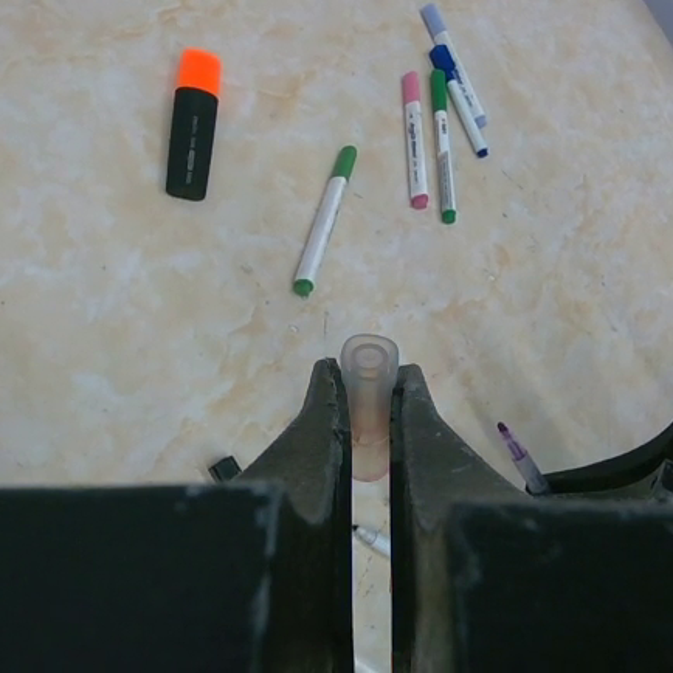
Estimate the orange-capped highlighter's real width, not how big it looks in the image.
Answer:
approx. 2.5 cm
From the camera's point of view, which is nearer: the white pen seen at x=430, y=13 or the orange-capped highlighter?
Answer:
the orange-capped highlighter
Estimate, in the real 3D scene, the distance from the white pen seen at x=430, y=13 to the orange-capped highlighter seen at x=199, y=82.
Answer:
approx. 24.6 cm
